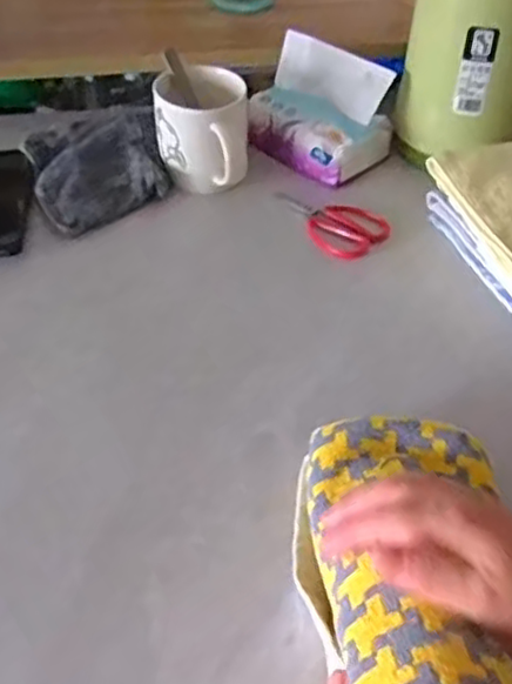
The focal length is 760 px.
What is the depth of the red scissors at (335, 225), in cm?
72.2
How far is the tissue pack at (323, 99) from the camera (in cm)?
76.7
